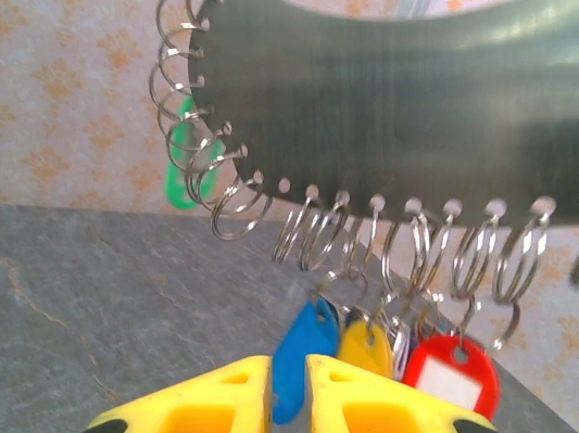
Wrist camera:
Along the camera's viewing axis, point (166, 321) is 0.455 m out.
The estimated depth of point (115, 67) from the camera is 0.598 m.
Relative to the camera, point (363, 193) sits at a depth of 0.115 m.
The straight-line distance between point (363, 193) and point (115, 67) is 0.588 m.
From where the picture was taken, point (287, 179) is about 0.127 m away.
